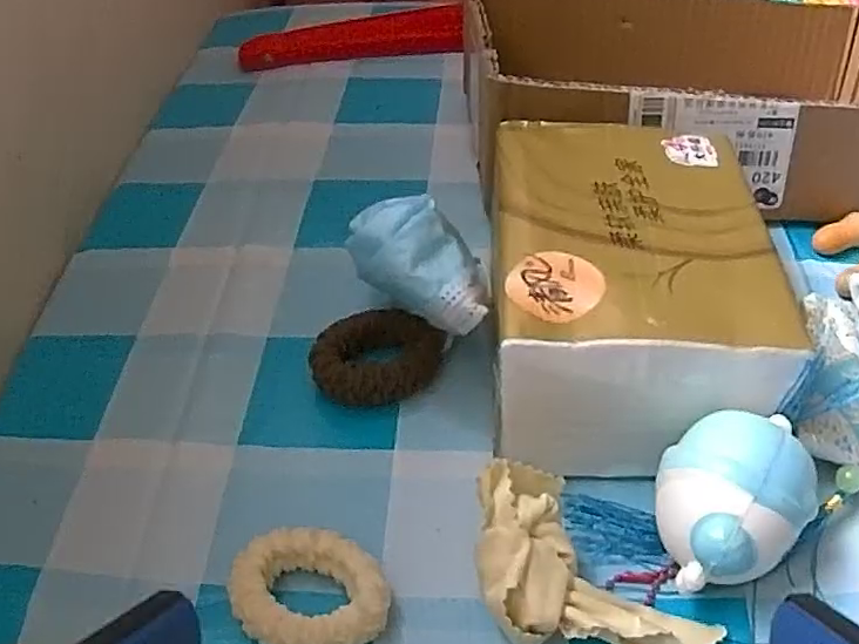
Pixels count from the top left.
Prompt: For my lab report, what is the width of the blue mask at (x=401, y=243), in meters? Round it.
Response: I'd estimate 0.03 m.

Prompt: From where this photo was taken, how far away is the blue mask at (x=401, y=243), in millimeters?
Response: 278 mm from the camera.

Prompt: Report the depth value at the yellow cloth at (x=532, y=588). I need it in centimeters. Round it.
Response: Around 23 cm.

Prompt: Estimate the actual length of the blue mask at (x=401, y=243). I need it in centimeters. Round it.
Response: Roughly 5 cm at its longest.

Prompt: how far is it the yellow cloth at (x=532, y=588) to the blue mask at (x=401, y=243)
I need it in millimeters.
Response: Around 117 mm.

